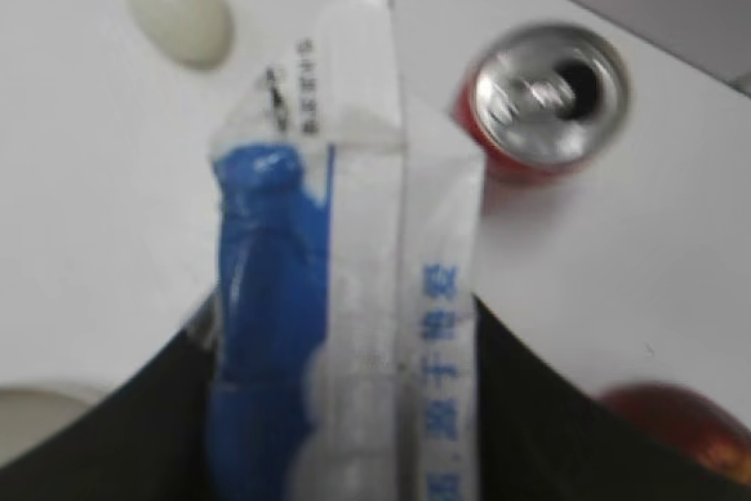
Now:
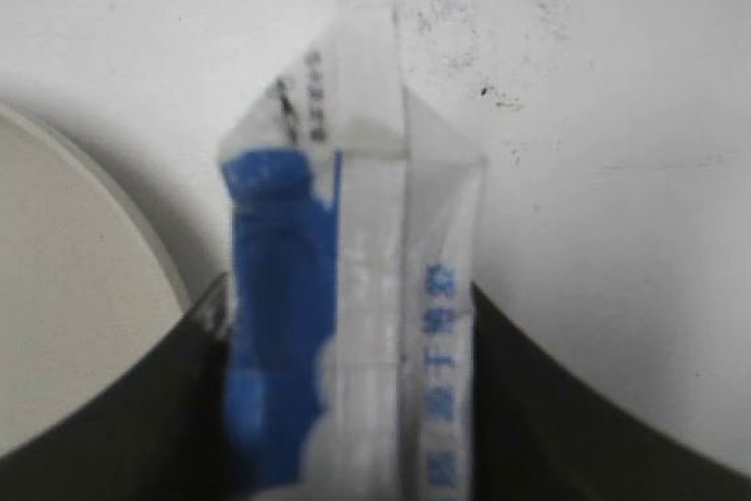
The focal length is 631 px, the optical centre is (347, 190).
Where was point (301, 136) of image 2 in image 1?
moved
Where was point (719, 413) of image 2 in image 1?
out of view
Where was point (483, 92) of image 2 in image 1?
out of view
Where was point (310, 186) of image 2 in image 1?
moved
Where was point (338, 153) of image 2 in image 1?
moved
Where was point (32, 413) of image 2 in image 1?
out of view
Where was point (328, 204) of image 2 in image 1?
moved
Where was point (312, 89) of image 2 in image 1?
moved
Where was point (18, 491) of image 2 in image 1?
on the gripper
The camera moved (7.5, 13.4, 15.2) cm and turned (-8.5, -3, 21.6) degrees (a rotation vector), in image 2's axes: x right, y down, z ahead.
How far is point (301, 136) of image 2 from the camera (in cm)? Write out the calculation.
In image 1: it moved, so can't triangulate
Depth by eye: about 7.9 cm
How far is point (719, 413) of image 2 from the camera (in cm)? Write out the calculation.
In image 1: out of view, so can't triangulate
Depth by eye: about 17.4 cm
